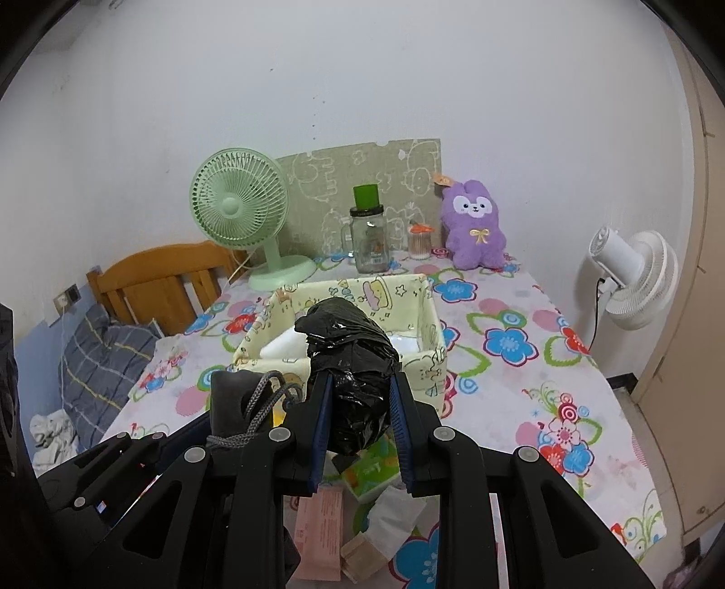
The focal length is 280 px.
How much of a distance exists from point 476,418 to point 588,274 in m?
0.756

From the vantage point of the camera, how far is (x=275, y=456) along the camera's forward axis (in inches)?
2.70

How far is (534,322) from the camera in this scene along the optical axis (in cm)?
37.4

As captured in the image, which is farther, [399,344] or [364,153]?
[364,153]

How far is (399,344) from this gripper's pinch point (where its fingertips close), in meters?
0.239

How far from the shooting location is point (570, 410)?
23.1cm

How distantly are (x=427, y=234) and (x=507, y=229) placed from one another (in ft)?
0.794

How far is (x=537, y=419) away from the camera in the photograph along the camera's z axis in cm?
23.8

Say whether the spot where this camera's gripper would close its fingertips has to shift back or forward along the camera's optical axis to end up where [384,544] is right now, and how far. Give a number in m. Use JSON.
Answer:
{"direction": "forward", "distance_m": 0.026}

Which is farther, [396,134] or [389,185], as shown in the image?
[389,185]

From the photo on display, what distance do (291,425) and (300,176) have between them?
68.3cm

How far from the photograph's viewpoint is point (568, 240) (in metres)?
0.622

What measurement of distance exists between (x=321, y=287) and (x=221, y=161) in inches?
13.12

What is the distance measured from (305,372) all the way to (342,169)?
21.99 inches

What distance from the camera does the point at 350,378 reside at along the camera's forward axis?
113mm

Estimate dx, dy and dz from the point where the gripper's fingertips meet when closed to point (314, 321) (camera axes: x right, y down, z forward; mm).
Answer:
(-25, -31, 13)

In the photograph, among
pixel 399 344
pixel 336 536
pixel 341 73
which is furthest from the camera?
pixel 341 73

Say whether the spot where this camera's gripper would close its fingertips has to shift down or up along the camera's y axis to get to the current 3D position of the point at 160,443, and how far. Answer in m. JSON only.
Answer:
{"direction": "down", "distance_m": 0.028}

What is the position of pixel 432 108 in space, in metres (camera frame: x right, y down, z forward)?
(0.169, -0.474, 0.512)

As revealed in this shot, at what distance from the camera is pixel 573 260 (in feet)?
2.123

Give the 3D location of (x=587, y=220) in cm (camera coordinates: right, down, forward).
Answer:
(65.9, -26.0, 57.8)

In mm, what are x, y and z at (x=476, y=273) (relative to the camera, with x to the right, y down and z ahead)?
(238, -75, 537)

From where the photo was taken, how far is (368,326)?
0.142m

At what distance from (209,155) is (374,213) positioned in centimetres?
51.5

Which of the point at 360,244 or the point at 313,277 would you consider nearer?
the point at 360,244

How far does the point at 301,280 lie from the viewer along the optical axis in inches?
24.30

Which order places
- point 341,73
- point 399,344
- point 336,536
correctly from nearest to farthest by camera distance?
point 336,536 → point 399,344 → point 341,73
